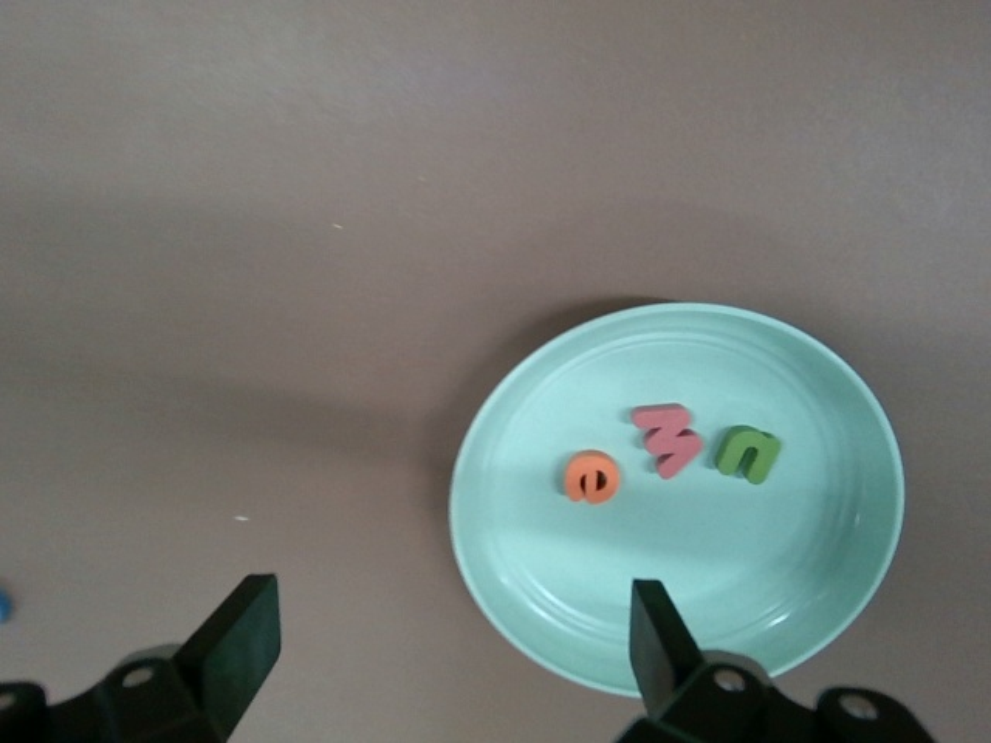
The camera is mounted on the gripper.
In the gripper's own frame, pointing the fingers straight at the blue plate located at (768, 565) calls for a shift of 14 centimeters right and 5 centimeters down.
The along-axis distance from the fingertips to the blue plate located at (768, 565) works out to 12 centimeters.
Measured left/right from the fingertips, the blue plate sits 14 centimeters right.
